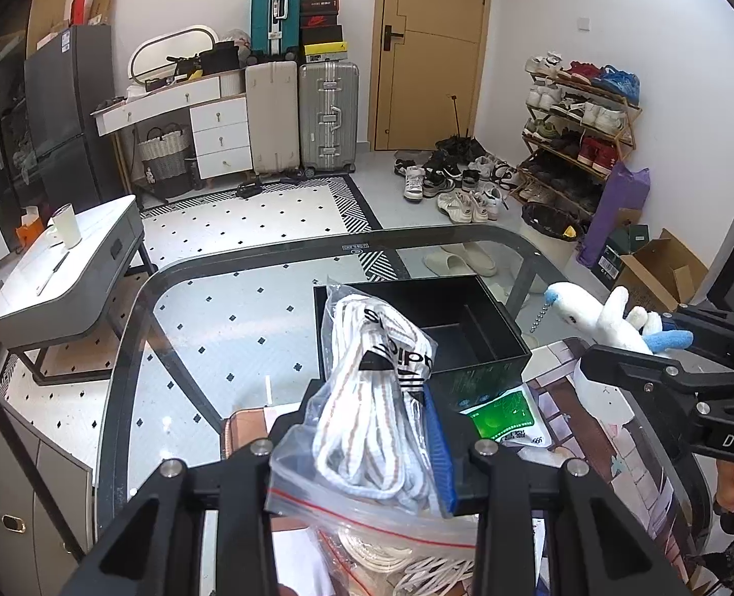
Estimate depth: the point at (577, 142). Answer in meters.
1.246
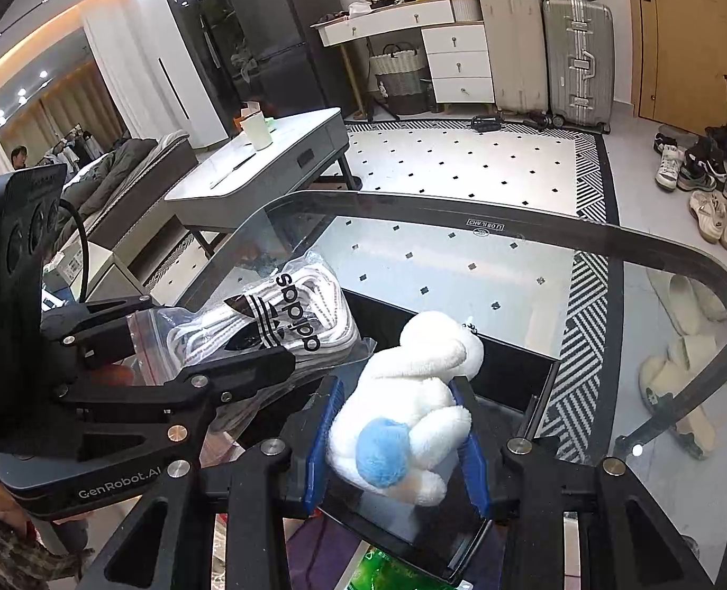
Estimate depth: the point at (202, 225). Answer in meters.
1.090
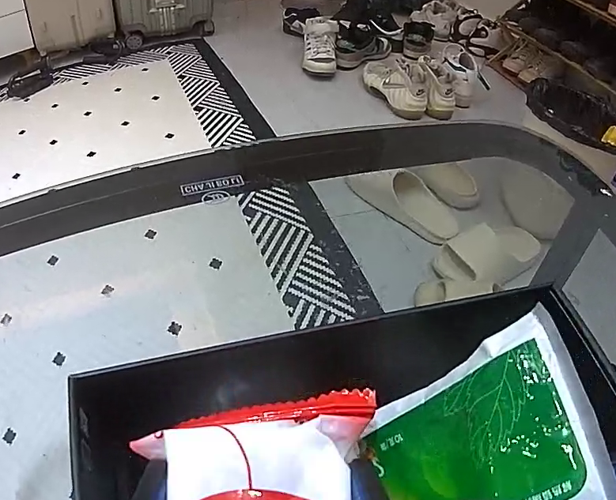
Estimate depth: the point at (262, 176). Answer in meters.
0.336
